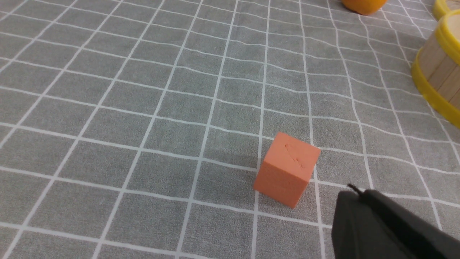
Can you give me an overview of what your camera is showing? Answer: A reddish-orange, block-like object sits on a grey surface marked with pale grid lines. A yellow and tan object is partly visible at the right edge, and part of an orange object shows at the top. Something dark, likely part of your gripper, reaches in at the bottom right.
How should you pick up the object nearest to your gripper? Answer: Line up the gripper with two opposite sides of it, close gently until it is held, and lift straight up.
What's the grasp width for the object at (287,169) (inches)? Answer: 1.3 inches
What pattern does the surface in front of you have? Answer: Grey with a light grid of lines
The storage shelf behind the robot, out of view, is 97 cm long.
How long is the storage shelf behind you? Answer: The storage shelf behind me is 97 cm long.
